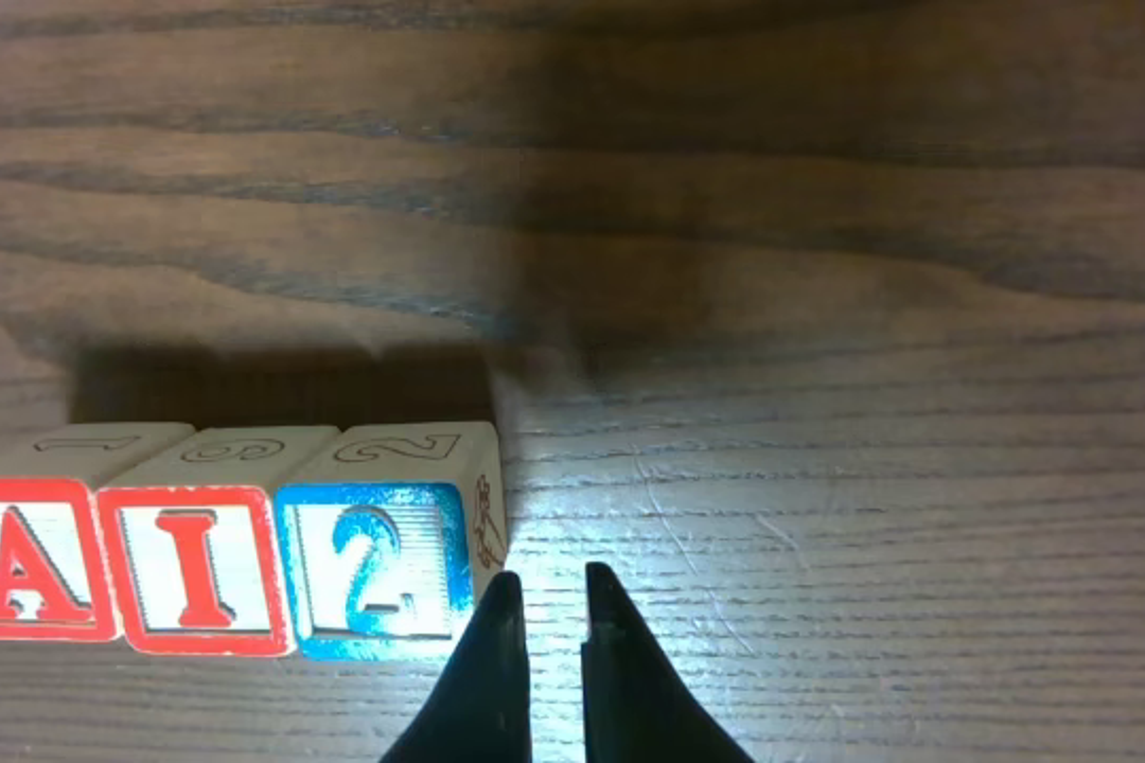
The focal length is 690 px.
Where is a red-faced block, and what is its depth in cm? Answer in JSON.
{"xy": [185, 509], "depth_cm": 10.4}
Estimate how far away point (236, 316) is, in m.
0.129
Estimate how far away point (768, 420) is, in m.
0.122
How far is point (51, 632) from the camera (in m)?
0.113
